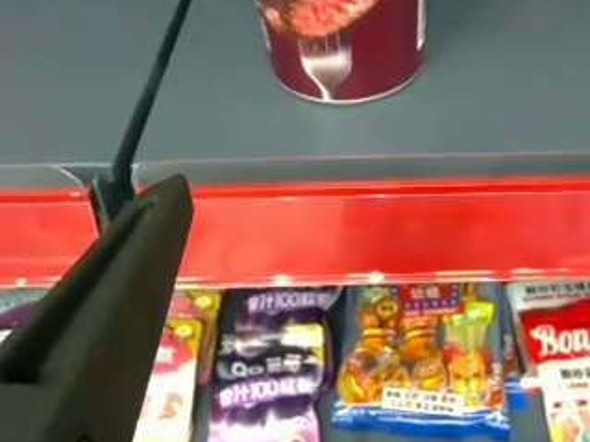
Prompt: Need depth of the point at (32,367) from the camera. (Unit: cm) A rough figure will do. Tell me briefly.
Response: Looks like 9 centimetres.

Prompt: closer to camera: the point at (380,84) or the point at (134,54)? Tell me briefly.
Response: The point at (380,84), I think.

Prompt: Compare the depth of the point at (124,326) and the point at (385,424); which is closer to the camera? Tell me briefly.
Response: The point at (124,326).

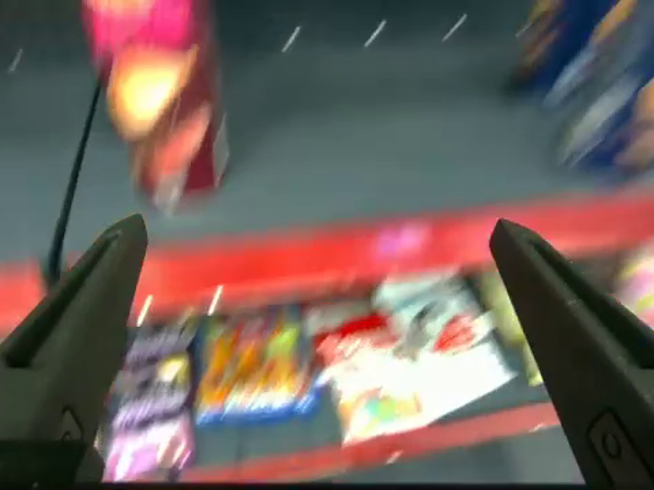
Prompt: Need depth of the point at (312,385) from the camera. (Unit: cm) A rough figure will do. Tell me briefly.
Response: Looks like 62 centimetres.

Prompt: closer to camera: the point at (162,57) or the point at (443,448)? Tell me briefly.
Response: The point at (162,57), I think.

Prompt: Compare the depth of the point at (413,414) and the maroon can at (158,95); which is closer to the camera? Tell me briefly.
Response: The maroon can at (158,95).

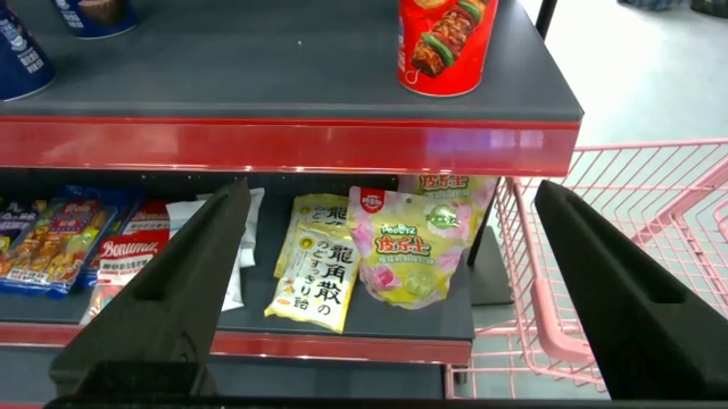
Prompt: Need depth of the point at (232,147) from the camera. (Unit: cm) A rough figure will do. Tell me briefly.
Response: Looks like 27 centimetres.

Prompt: closer to camera: the point at (300,299) or the point at (629,78)? Tell me briefly.
Response: The point at (300,299), I think.

Prompt: Compare the depth of the point at (328,66) and the point at (367,134); which is closer to the camera? Tell me briefly.
Response: The point at (367,134).

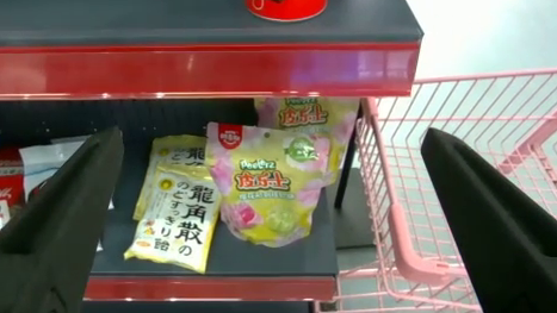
Prompt: Need depth of the point at (12,64) from the camera. (Unit: cm) A rough figure will do. Tell me briefly.
Response: Looks like 27 centimetres.

Prompt: closer to camera: the pink-green bag at (265,177) or the point at (446,62)? Tell me briefly.
Response: The pink-green bag at (265,177), I think.

Prompt: Compare the depth of the yellow bag at (183,207) and the point at (79,166); which is closer to the camera? Tell me briefly.
Response: The point at (79,166).

